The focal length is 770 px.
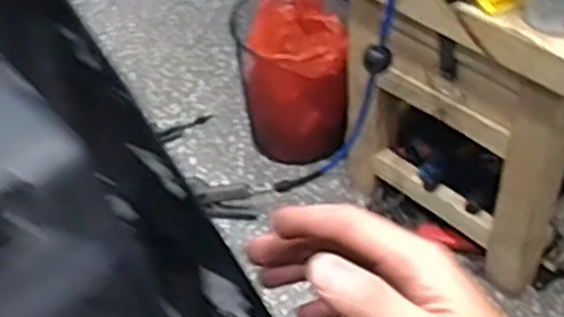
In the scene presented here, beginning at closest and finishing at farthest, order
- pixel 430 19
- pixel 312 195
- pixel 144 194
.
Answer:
pixel 144 194 < pixel 430 19 < pixel 312 195

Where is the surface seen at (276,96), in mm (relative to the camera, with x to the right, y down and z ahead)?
(-11, -136, 1684)

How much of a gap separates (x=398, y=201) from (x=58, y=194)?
4.606 ft

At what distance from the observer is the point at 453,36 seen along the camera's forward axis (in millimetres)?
1224

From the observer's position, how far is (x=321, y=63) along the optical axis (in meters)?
1.547

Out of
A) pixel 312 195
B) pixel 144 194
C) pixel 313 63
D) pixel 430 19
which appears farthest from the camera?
pixel 312 195

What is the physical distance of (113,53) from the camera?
2.143 m

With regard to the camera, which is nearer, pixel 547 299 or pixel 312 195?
pixel 547 299

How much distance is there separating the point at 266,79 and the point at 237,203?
0.277m

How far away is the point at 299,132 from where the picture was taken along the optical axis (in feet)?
5.652

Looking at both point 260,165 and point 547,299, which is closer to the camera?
point 547,299

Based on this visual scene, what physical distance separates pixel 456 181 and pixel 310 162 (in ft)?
1.150

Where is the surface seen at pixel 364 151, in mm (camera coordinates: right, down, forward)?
(175, -15, 1626)

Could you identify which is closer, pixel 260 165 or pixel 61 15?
pixel 61 15

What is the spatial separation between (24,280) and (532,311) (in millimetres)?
1427

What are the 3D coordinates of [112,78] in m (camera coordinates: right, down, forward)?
(-0.077, -0.037, 0.355)

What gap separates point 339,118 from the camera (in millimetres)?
1636

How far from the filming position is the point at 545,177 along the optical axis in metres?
1.315

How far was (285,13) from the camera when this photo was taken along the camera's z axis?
1.599 m

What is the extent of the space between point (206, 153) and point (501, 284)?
2.436 feet

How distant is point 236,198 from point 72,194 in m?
1.393

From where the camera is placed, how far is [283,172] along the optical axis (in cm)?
177.2

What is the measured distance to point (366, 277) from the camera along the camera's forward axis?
326mm
